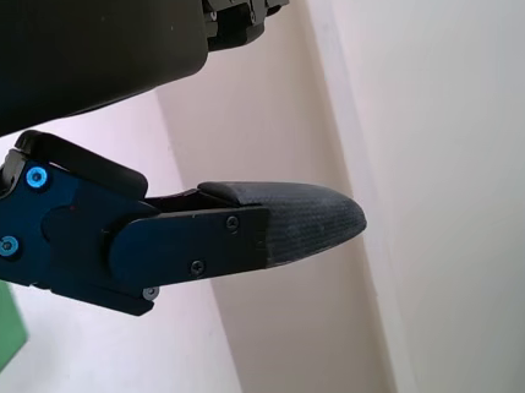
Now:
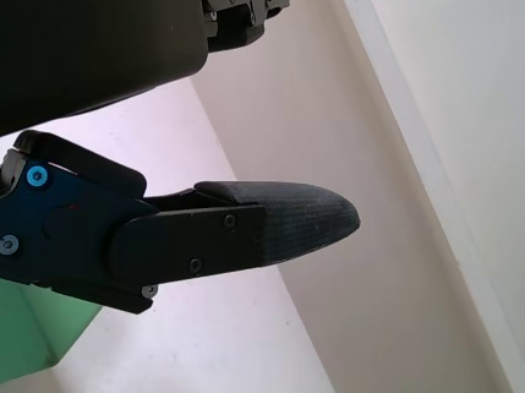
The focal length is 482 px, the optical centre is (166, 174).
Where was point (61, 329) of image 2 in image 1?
out of view
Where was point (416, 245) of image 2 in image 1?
[342, 280]
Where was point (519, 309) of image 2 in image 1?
[423, 348]
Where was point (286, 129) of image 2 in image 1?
[239, 152]
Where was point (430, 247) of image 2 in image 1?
[354, 284]
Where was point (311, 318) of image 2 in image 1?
[234, 335]
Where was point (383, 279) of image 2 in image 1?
[307, 308]
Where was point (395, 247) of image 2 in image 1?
[323, 280]
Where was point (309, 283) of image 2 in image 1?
[237, 301]
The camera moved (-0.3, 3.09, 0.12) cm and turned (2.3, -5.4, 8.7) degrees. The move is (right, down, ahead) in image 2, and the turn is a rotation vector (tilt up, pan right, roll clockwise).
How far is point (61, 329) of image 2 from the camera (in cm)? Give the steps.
Match in image 1: out of view, so can't triangulate
Depth by eye ≈ 15.8 cm
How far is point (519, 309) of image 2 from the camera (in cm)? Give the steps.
Match in image 1: (423, 348)
Lens distortion: small
Without the rotation = (423, 348) rotated by (-2.3, 5.4, -8.7) degrees = (516, 334)
Disparity in y = 334 − 309 = 25 px
Pixels from centre = 334 − 174 = 160 px
Depth = (focal length × move down − pixels from centre × move ahead) ÷ disparity = (482 × 3.09 − 160 × 0.12) ÷ 25 = (1489.38 − 19.2) ÷ 25 = 1470.18 ÷ 25 = 58.8 cm
